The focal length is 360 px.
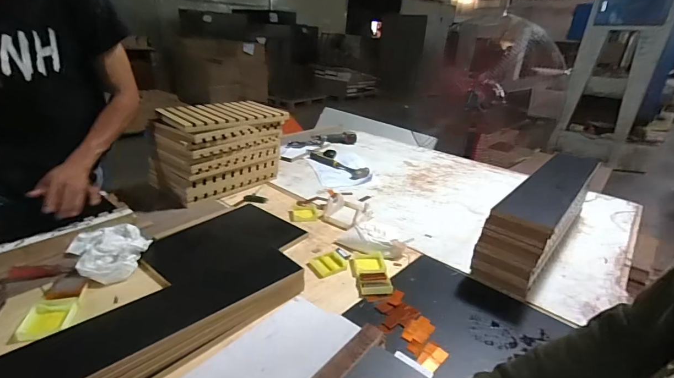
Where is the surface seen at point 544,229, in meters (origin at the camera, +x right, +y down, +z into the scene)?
(0.379, 0.075, 0.671)

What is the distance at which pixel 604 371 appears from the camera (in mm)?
367

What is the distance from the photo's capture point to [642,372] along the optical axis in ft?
1.166

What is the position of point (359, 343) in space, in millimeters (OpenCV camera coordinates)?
(33, 232, 540)

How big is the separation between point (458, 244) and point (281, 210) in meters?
0.484

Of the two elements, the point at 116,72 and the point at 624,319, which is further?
the point at 116,72

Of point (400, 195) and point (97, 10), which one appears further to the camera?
point (400, 195)

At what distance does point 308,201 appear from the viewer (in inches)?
42.36

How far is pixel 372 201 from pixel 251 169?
0.392 meters

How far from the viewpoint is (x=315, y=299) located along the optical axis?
27.71 inches

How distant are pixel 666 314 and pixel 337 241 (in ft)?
2.041

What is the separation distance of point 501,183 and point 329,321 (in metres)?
0.968

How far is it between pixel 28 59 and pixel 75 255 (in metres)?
0.430

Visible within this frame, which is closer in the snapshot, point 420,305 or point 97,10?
point 420,305

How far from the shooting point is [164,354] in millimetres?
527

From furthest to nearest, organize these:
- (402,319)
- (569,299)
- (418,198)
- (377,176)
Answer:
(377,176), (418,198), (569,299), (402,319)

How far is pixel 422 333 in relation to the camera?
634 mm

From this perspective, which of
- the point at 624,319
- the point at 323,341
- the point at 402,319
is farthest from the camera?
the point at 402,319

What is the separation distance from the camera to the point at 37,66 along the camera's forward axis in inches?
29.33

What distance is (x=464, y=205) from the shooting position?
1.123 meters

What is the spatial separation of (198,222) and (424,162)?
3.046 feet

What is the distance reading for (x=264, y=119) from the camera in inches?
42.09

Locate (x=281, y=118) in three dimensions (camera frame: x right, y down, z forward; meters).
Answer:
(-0.175, -0.222, 1.109)
